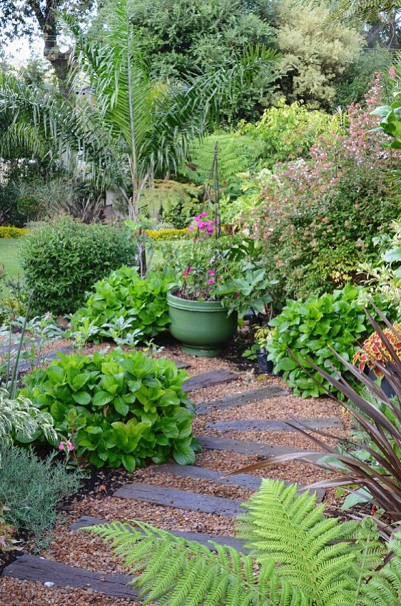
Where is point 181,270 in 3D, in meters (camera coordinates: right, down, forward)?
(-0.16, -0.27, 5.80)

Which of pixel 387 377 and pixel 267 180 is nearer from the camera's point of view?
pixel 387 377

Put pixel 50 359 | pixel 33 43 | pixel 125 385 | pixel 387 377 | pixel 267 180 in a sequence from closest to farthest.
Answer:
1. pixel 387 377
2. pixel 125 385
3. pixel 50 359
4. pixel 267 180
5. pixel 33 43

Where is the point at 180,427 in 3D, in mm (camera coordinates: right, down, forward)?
(-99, 632, 3424)

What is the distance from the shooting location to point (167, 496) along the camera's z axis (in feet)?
9.68

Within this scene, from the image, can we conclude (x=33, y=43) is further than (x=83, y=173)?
Yes

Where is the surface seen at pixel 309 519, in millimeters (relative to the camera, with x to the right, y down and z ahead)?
(275, 547, 1709)

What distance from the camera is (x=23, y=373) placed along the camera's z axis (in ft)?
13.2

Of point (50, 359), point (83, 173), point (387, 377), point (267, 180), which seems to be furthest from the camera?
point (83, 173)

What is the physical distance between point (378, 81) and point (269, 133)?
541 cm

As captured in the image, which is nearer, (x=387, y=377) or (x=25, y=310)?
(x=387, y=377)

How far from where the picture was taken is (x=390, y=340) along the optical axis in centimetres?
390

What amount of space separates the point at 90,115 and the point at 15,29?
512 inches

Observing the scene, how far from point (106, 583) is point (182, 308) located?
317 cm

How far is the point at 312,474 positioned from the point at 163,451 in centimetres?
75

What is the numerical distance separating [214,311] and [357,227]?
1.24 meters

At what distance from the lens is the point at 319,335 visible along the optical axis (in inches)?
179

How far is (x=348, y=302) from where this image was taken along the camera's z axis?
4671mm

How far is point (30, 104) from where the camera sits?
31.1 feet

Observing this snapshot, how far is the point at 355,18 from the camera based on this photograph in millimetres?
4160

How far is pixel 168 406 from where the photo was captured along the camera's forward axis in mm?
3384

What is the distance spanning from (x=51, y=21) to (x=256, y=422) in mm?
18531

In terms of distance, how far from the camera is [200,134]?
9.07 meters
